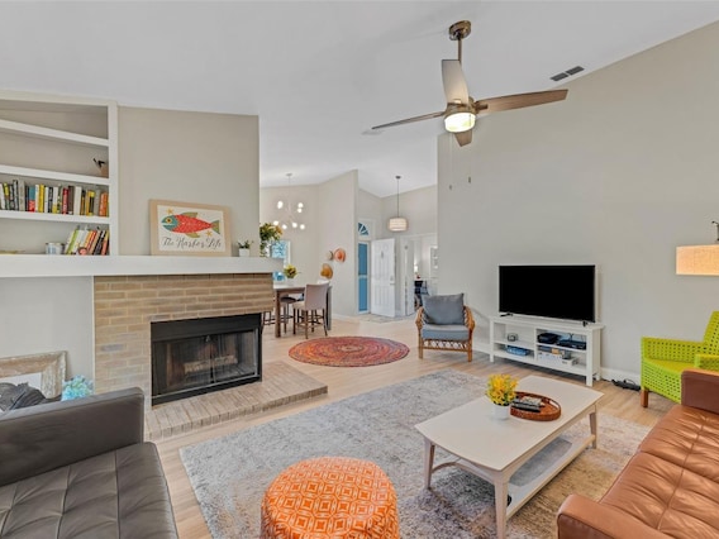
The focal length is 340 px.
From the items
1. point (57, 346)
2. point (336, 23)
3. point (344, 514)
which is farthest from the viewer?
point (57, 346)

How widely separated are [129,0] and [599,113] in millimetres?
4406

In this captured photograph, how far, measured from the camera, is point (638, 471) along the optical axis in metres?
1.48

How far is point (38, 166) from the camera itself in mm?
2870

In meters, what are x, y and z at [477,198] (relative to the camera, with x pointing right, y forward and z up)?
(1.74, 5.07, 1.05)

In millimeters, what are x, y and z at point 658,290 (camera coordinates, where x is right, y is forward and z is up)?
(2998, 3450, -209)

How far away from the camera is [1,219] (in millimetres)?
2745

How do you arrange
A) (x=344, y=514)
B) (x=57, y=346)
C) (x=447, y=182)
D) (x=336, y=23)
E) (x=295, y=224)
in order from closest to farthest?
(x=344, y=514) → (x=336, y=23) → (x=57, y=346) → (x=447, y=182) → (x=295, y=224)

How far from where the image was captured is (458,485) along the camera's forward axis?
2.04 metres

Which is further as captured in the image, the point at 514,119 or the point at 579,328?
the point at 514,119

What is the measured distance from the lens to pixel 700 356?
2.59m

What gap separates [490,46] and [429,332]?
323cm

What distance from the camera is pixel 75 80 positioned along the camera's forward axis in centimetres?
264

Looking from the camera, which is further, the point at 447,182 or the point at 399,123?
the point at 447,182

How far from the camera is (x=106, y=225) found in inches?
121

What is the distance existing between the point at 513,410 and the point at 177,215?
318 centimetres

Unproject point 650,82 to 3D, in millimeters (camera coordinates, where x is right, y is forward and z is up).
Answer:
(2932, 3478, 1884)

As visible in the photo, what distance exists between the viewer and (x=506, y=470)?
62.8 inches

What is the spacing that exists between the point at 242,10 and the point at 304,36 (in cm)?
48

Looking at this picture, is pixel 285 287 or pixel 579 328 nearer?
pixel 579 328

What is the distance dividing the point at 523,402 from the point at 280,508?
155 cm

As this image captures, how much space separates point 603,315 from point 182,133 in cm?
480

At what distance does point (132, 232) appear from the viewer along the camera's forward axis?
10.1 ft
